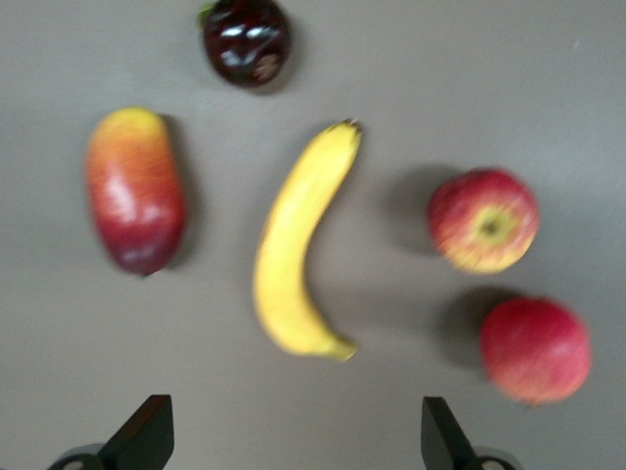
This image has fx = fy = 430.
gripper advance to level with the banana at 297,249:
15.5 cm
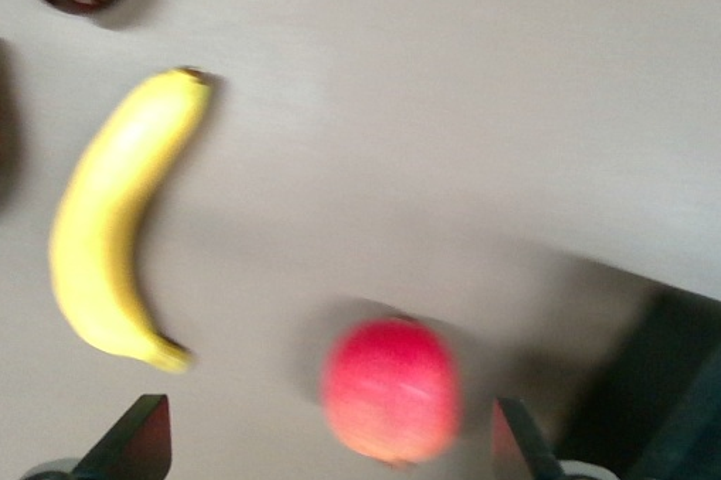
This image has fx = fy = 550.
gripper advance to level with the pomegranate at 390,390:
11.6 cm
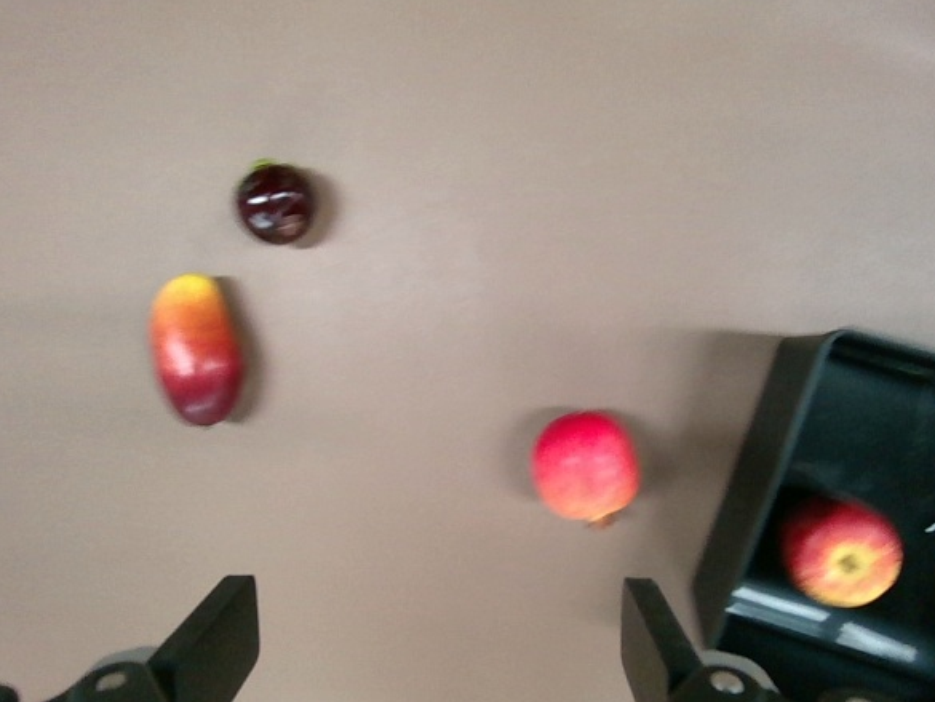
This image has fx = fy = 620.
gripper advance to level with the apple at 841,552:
23.8 cm
